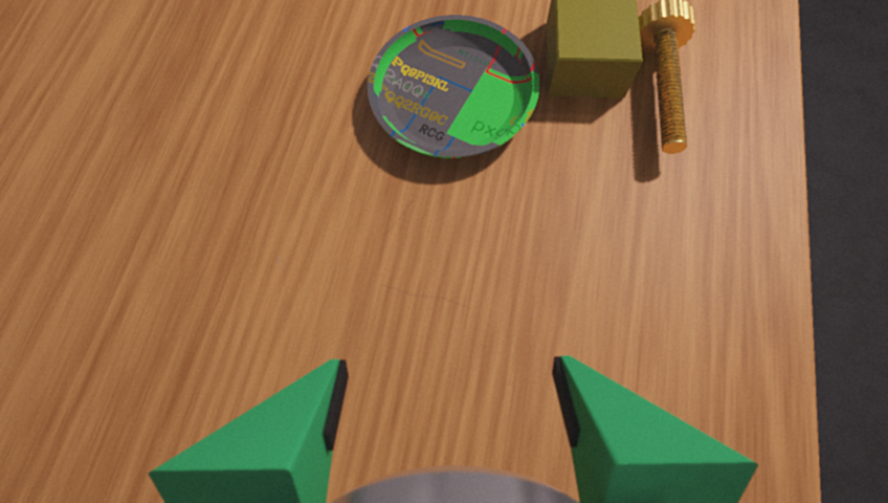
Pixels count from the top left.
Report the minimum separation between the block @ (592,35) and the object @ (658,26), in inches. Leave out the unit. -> 0.2
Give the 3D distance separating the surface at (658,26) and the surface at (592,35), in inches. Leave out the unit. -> 1.6
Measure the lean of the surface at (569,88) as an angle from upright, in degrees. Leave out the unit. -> 0
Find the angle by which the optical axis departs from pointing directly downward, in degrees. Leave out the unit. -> 20
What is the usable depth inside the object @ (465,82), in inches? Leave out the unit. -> 0.4
